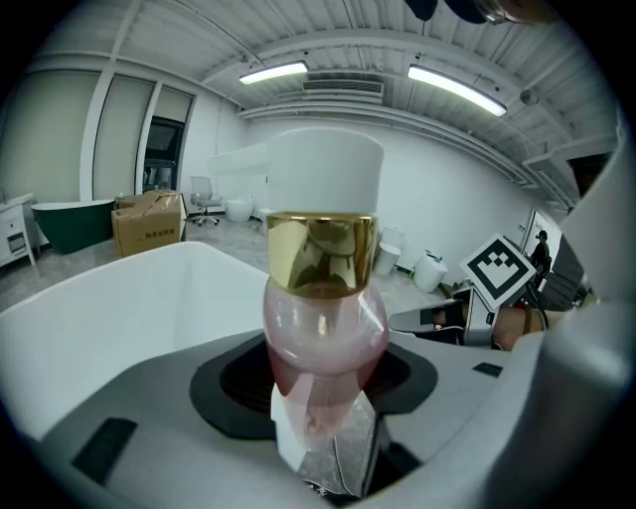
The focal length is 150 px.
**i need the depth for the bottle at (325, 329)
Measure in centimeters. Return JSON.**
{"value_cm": 8}

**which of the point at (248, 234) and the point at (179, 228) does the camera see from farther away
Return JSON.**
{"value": "point at (248, 234)"}

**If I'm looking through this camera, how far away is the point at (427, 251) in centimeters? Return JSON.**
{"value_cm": 230}

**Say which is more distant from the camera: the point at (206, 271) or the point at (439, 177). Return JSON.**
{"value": "point at (439, 177)"}

